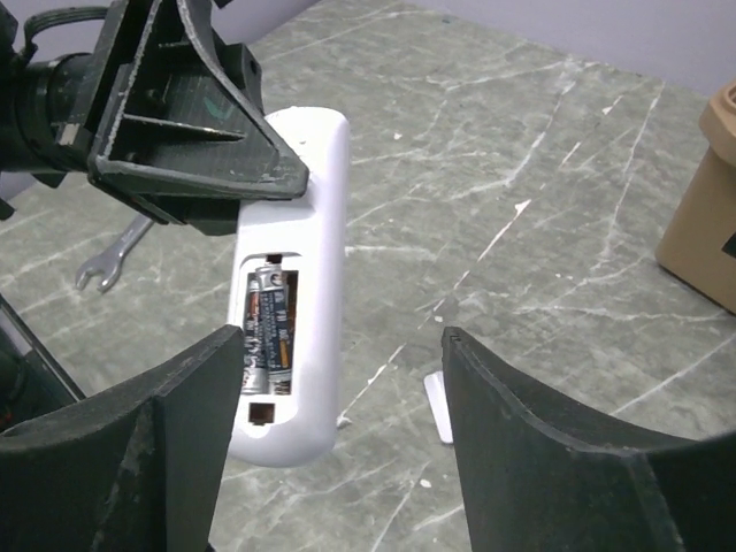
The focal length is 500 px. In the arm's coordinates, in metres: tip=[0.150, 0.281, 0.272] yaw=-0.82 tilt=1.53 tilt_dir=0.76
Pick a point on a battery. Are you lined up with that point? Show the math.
Battery: at (269, 275)
Where the gripper would land if lowered straight down: (395, 522)
Error right in the image ~ -0.030 m
Error up in the image ~ 0.038 m
Image right, in the arm's axes = (cos(yaw), sin(yaw)) = (cos(-0.82), sin(-0.82)) = (0.682, -0.731)
Image up, in the arm's axes = (-sin(yaw), cos(yaw)) = (0.731, 0.682)
Move = error right * image right + error up * image up = -0.030 * (0.682, -0.731) + 0.038 * (0.731, 0.682) = (0.007, 0.048) m
Target = tip + move = (0.150, 0.281) + (0.007, 0.048) = (0.157, 0.329) m
Length of the move = sqrt(0.007**2 + 0.048**2) = 0.049 m
Lined up (within 0.02 m)? 0.049 >= 0.02, so no
